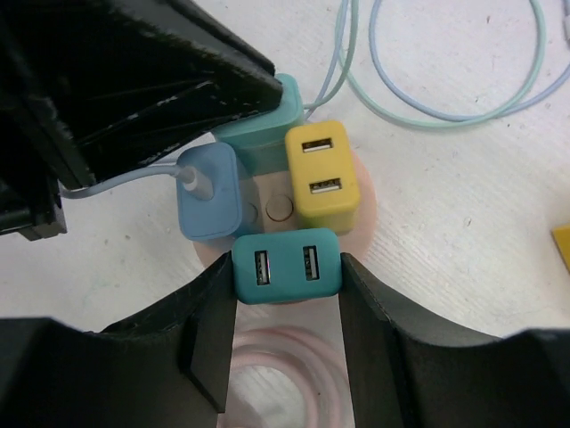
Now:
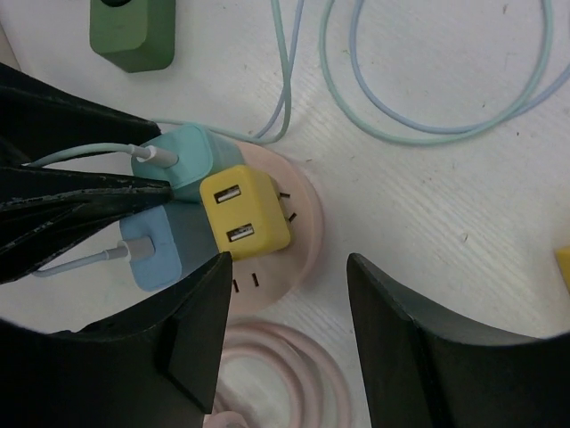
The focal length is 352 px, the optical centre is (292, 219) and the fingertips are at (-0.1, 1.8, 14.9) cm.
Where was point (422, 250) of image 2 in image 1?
[429, 234]
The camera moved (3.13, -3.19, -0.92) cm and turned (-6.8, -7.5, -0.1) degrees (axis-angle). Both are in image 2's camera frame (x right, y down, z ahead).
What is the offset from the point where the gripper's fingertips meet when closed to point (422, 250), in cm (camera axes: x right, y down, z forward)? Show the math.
Match in image 1: (429, 234)
Lens distortion: small
With the camera's turn undone = (429, 234) rotated by (6.8, 7.5, 0.1) degrees = (486, 192)
Disparity in x = 486 - 422 = 64 px
Pixels from centre = 486 - 292 = 194 px
Depth = (focal length × move right - pixels from centre × move ahead) / disparity = (352 × 3.13 - 194 × (-0.92)) / 64 = (1101.76 - (-178.48)) / 64 = 1280.24 / 64 = 20.0 cm
Right of the camera = (x - centre x) × depth / focal length = (422 - 292) × 20.0 / 352 = 7.4 cm
Down from the camera = (y - centre y) × depth / focal length = (250 - 219) × 20.0 / 352 = 1.8 cm
From the fingertips = (right, down, depth) - fingertips = (7.4, 1.8, 20.0) - (-0.1, 1.8, 14.9) = (7.5, 0.0, 5.1) cm
Between the fingers? no
